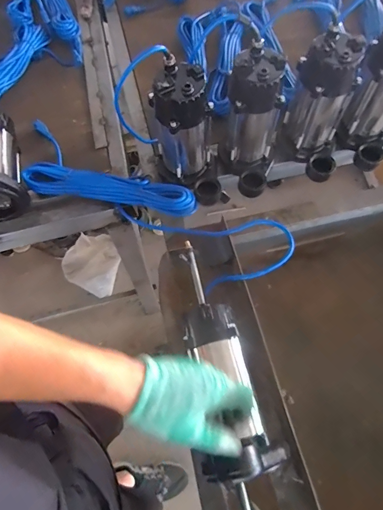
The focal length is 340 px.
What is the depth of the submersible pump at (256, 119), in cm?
63.2
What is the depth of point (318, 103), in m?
0.59
